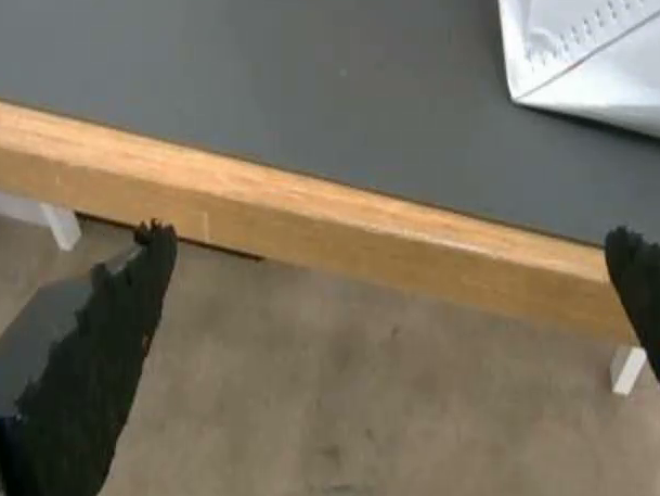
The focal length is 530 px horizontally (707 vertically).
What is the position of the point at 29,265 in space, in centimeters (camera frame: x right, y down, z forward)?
(-68.0, 3.0, 124.2)

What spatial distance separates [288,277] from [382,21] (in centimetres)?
93.0

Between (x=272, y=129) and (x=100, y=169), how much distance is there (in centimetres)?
7.3

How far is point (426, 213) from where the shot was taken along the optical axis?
0.682 ft

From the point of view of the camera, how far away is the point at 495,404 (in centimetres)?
101.9

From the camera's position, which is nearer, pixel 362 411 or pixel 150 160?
pixel 150 160

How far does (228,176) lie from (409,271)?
8.0 cm

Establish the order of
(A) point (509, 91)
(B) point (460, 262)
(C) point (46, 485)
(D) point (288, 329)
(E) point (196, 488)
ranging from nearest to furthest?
(C) point (46, 485)
(B) point (460, 262)
(A) point (509, 91)
(E) point (196, 488)
(D) point (288, 329)

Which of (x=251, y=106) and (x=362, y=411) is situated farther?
(x=362, y=411)

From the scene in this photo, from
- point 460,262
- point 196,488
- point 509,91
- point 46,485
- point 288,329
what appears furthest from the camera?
point 288,329

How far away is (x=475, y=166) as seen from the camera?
219mm

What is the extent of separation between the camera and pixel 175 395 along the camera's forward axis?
3.457ft

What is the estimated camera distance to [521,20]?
0.233 meters

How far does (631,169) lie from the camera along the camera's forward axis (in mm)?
214

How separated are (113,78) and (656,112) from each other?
242mm

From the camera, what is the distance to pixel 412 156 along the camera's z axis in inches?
8.82

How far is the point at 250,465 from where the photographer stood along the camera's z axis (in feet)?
3.159

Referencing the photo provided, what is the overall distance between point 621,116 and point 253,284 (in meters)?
1.021

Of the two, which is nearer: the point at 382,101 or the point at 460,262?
the point at 460,262

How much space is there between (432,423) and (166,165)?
2.833ft

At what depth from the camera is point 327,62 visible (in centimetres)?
26.5

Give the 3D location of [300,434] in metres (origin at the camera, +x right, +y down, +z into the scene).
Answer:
(-0.052, 0.260, 0.995)

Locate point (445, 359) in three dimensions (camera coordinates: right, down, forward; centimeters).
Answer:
(23.7, 17.1, 107.7)
